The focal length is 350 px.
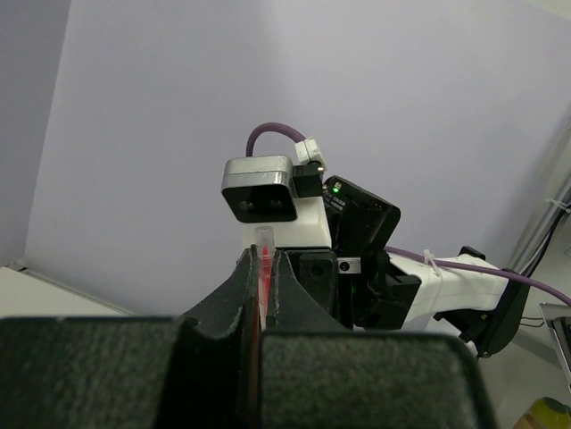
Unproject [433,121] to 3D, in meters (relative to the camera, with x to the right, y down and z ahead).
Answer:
(0.293, -0.186, 0.684)

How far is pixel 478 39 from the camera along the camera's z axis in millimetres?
646

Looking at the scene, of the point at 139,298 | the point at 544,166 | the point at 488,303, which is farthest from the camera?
the point at 139,298

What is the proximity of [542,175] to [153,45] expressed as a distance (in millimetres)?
820

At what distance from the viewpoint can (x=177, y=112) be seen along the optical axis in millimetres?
714

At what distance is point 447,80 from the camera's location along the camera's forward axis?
2.183 ft

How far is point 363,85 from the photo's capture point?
2.223 feet

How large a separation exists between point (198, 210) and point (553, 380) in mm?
876

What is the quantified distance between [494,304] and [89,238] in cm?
79.9

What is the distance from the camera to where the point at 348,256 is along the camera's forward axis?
0.29 meters

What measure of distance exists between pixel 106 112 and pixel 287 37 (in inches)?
15.85

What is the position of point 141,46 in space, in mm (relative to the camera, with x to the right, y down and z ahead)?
(-285, -339, 691)

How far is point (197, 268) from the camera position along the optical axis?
788 millimetres

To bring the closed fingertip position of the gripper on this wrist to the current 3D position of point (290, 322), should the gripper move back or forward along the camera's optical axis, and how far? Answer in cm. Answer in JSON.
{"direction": "back", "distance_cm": 7.2}

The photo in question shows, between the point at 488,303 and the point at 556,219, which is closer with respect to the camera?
the point at 488,303

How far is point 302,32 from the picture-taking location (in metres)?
0.66

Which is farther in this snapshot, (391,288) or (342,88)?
(342,88)

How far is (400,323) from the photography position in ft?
1.07

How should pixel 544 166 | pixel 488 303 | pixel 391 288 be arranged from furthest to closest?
pixel 544 166, pixel 488 303, pixel 391 288

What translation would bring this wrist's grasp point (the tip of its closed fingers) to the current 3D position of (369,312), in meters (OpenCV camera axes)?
(0.082, 0.067, 0.160)

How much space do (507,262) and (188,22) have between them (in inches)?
32.13

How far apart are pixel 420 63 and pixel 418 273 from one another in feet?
1.54

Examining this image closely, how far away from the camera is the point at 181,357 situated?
38mm

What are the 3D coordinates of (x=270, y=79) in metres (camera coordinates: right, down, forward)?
(-0.027, -0.269, 0.687)

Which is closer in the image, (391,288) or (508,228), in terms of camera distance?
(391,288)

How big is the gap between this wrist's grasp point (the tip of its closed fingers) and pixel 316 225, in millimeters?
80

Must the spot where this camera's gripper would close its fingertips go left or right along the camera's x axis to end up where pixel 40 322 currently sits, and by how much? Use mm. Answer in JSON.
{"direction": "left", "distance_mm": 18}
